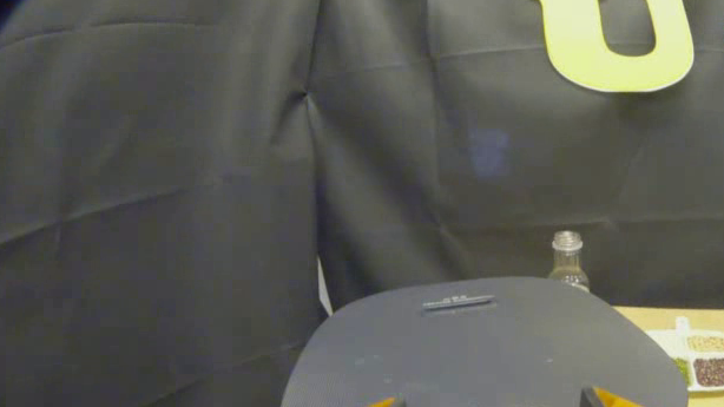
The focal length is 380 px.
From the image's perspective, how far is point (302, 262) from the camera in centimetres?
87.4

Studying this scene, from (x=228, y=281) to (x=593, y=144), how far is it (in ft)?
2.553

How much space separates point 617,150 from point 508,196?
236 millimetres

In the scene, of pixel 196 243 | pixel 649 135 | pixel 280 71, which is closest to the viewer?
pixel 649 135

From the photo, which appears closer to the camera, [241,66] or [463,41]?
[463,41]

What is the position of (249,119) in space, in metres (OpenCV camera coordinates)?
(-0.263, -0.208, 0.807)

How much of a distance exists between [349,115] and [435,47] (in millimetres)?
257

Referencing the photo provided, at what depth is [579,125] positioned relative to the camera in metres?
0.598

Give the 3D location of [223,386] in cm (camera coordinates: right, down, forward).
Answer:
(-32.8, 40.4, 67.6)

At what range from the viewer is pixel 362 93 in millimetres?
840

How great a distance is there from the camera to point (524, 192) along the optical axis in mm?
672

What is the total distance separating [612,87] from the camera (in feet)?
1.797

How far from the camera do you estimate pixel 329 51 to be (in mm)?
892

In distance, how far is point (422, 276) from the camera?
81.3cm

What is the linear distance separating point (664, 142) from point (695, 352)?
1.446ft

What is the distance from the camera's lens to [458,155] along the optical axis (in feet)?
2.400

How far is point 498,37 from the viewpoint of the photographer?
66.8 cm

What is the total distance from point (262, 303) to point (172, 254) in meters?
0.237

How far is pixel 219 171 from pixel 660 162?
866mm

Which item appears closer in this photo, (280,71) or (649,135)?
(649,135)

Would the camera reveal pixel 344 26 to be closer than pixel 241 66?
No

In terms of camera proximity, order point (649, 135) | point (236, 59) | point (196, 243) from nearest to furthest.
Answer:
1. point (649, 135)
2. point (196, 243)
3. point (236, 59)

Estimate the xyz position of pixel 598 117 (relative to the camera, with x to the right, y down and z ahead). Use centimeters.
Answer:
(41.7, -19.4, 57.7)
